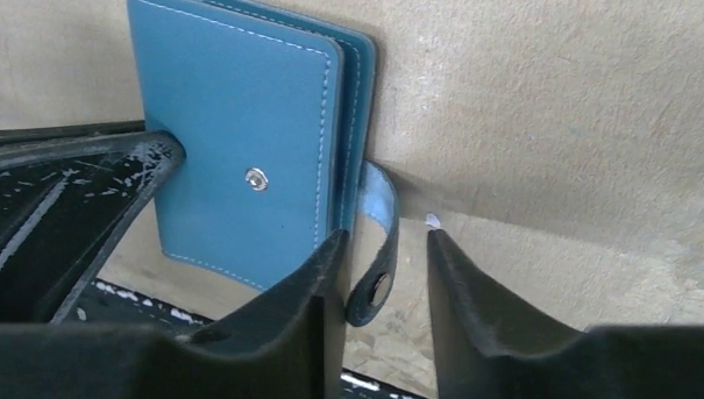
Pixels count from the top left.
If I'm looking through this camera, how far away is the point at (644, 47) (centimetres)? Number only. 11.1
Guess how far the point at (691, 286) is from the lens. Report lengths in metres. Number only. 0.138
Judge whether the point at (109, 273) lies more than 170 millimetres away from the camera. Yep.
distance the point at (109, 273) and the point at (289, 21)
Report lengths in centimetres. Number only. 19.8
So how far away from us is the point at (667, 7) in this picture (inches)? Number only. 4.1
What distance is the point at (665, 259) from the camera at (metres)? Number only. 0.138
